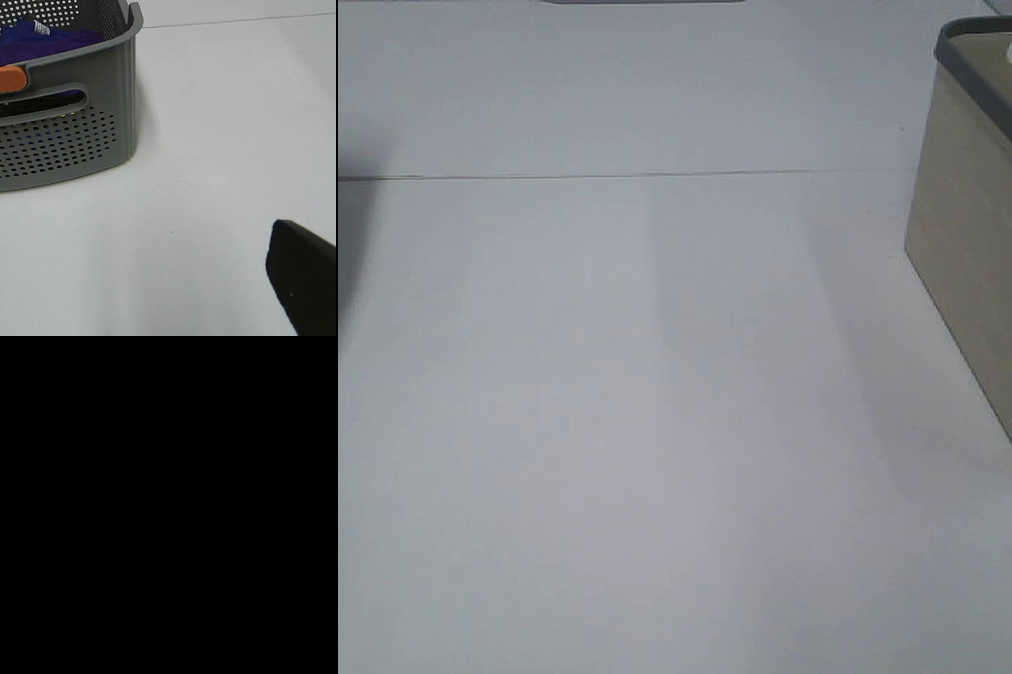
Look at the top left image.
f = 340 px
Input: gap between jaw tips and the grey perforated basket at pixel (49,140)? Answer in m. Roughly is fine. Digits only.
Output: 0.28
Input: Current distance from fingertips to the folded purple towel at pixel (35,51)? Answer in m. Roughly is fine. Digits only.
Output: 0.45
